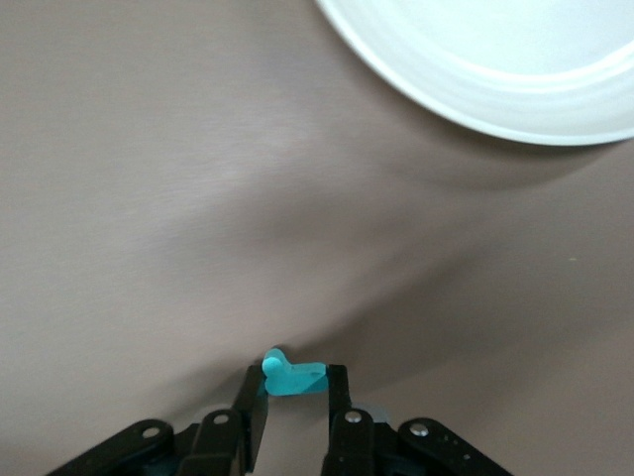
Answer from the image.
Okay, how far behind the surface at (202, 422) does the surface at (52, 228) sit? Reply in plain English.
Subtracting the depth of the surface at (202, 422) from that of the surface at (52, 228) gives 0.039 m.
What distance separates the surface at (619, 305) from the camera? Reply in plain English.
The depth of the surface at (619, 305) is 0.167 m.
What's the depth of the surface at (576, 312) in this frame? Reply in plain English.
The estimated depth of the surface at (576, 312) from the camera is 0.167 m.
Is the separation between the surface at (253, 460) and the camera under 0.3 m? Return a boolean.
True
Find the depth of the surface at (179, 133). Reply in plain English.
Seen from the camera, the surface at (179, 133) lies at a depth of 0.154 m.
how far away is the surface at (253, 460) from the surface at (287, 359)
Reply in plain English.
Between the surface at (287, 359) and the surface at (253, 460), the distance is 0.044 m.
